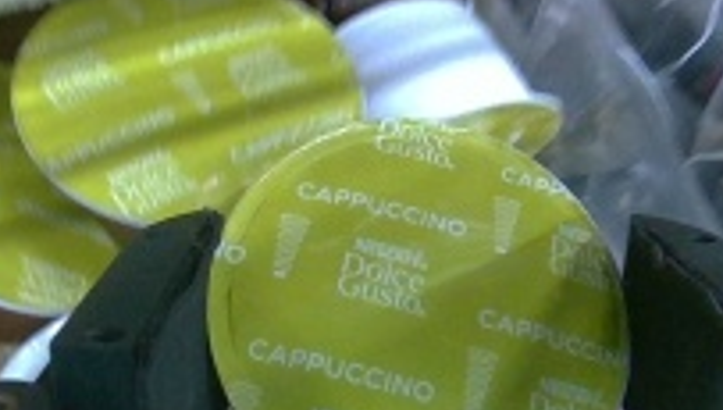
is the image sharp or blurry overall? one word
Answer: Blurry
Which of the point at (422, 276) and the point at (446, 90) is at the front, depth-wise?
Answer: the point at (422, 276)
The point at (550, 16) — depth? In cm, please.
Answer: roughly 17.2 centimetres
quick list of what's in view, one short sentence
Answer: Several coffee capsules with yellow-green printed lids, two dark gripper jaws and some clear plastic-looking material at the right.
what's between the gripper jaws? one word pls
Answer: Capsule
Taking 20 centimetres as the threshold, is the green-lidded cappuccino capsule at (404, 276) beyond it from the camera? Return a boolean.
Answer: false
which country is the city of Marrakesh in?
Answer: Marrakesh is in Morocco.
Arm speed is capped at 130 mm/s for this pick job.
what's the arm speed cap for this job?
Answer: 130 mm/s
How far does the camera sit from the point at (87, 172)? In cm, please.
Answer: roughly 10.9 centimetres
